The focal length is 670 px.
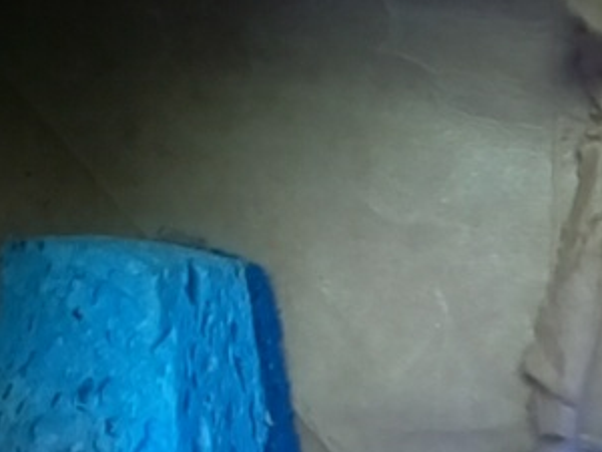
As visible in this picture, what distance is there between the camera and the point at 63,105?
9.3 cm

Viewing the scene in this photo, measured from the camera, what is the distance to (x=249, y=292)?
0.075 meters

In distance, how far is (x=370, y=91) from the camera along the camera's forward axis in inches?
3.26

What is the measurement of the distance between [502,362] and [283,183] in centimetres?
3.4

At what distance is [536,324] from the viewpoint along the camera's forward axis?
0.073m

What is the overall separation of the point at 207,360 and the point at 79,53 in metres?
0.050

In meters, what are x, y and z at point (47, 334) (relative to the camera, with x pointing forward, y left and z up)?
(0.066, 0.025, -0.011)

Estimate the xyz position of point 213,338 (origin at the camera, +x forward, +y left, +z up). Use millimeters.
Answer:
(68, 9, -11)

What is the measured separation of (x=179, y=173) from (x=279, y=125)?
1.4 centimetres

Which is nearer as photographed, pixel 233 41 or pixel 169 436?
pixel 169 436

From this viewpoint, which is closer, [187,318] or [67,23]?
[187,318]

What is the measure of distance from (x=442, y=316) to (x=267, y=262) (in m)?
0.022

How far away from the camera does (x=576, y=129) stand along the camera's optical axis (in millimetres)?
76

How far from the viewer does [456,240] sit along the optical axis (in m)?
0.077

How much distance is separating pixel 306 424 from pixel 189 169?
35 mm

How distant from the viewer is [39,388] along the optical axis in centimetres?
6.5

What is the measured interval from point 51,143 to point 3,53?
0.052ft

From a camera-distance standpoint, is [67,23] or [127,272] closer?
[127,272]

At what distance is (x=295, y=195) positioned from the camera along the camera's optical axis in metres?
0.083

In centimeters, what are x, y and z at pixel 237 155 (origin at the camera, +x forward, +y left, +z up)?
(8.6, 0.8, 0.9)

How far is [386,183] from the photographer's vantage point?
0.264ft
